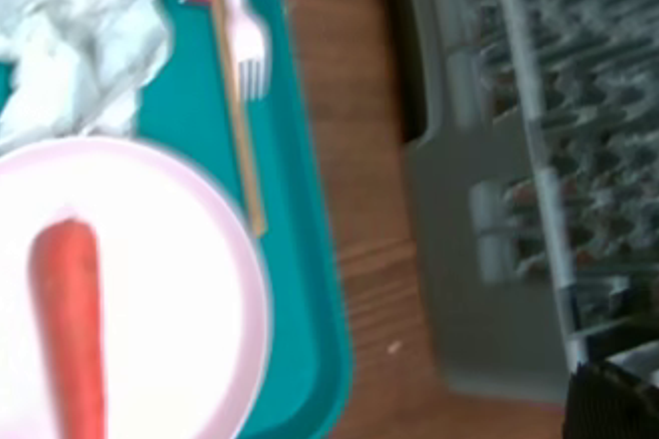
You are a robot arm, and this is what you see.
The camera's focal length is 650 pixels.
### Would turning the camera left reduce the error in centring the carrot?
yes

### Sliding the camera sideways to get the carrot out of the shot quickest, which way should it move, left or right?
right

